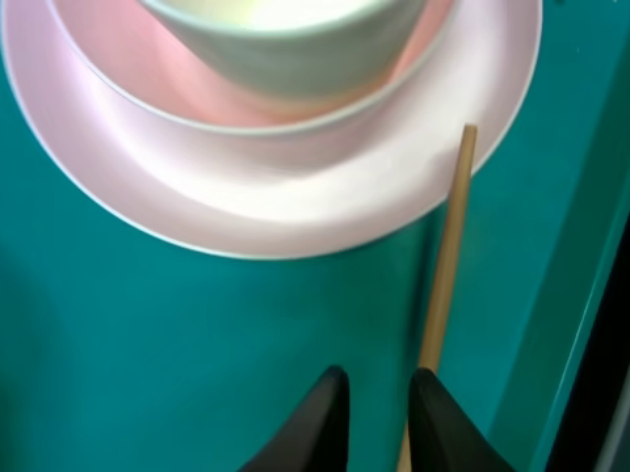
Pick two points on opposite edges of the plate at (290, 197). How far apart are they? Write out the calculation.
Real span: about 15.7 cm
Edge pixels: (32, 129), (507, 129)
Span in pixels = 507 - 32 = 475 px
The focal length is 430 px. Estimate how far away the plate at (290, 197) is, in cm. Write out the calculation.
Distance from the camera = focal length * real span / span in pixels = 430 * 15.7 / 475 = 14.2 cm
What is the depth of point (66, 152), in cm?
14.0
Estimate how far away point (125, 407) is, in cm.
15.0
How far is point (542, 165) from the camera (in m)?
0.164
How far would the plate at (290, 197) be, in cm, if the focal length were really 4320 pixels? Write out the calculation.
Distance from the camera = focal length * real span / span in pixels = 4320 * 15.7 / 475 = 142.8 cm
